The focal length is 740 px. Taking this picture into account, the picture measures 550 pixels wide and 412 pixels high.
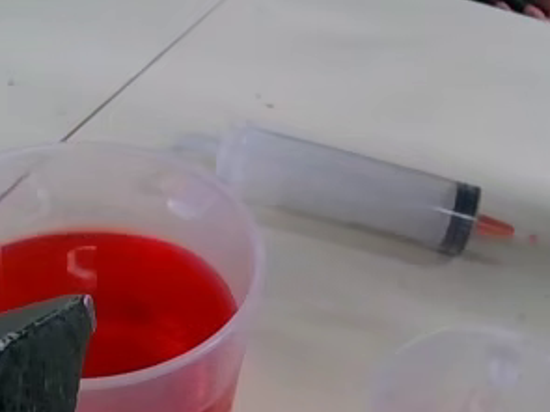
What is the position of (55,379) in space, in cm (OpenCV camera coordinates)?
(-2.6, 2.1, 8.6)

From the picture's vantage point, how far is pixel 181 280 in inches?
8.22

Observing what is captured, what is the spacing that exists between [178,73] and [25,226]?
280 millimetres

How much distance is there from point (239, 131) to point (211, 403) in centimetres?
23.7

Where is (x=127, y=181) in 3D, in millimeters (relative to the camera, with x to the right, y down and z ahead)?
(-42, -7, 211)

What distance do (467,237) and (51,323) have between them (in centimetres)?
29.9

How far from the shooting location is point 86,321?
10.1 cm

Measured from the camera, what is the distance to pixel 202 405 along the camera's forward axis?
0.177 m

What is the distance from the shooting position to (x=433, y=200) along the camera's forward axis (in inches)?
14.21

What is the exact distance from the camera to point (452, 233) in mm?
357

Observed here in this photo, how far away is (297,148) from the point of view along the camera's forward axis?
0.382 meters

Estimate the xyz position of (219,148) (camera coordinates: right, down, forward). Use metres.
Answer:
(-0.031, -0.031, 0.407)

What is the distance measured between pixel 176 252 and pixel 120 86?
26.7 cm

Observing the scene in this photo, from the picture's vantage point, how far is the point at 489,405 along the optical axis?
0.214m

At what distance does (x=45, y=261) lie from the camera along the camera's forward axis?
209 millimetres

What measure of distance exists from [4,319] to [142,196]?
12.6cm

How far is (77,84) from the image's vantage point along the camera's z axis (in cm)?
44.5
